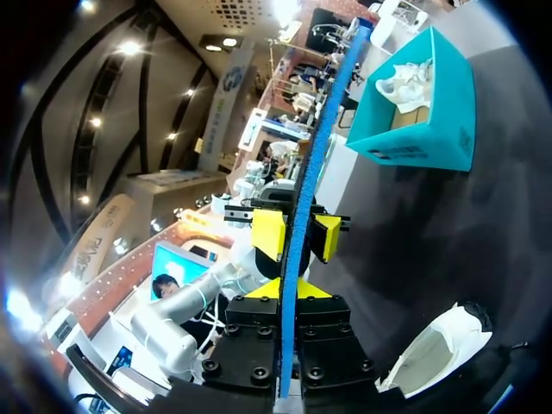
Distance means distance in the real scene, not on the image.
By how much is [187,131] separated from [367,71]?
6341 mm

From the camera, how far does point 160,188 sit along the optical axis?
4431mm

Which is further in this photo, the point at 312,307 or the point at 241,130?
the point at 241,130

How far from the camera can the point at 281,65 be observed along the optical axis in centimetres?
500.7

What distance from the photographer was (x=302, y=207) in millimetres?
71

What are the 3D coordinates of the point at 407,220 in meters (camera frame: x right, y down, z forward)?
(0.271, 0.019, 0.349)

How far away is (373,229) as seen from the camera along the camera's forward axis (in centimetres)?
47.3

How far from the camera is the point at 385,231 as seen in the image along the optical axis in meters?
0.421

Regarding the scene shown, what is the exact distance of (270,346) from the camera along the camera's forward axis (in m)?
0.057

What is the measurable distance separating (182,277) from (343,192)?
138.7cm

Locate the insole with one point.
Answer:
[318, 129]

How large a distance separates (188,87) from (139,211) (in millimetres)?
4498

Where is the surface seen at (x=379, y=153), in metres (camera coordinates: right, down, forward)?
(0.245, -0.157, 0.430)

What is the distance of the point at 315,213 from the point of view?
0.180 meters

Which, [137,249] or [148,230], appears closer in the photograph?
[137,249]

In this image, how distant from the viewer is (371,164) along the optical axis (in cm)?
60.6

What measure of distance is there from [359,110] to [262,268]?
1.823 feet

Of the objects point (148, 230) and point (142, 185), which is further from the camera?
point (142, 185)
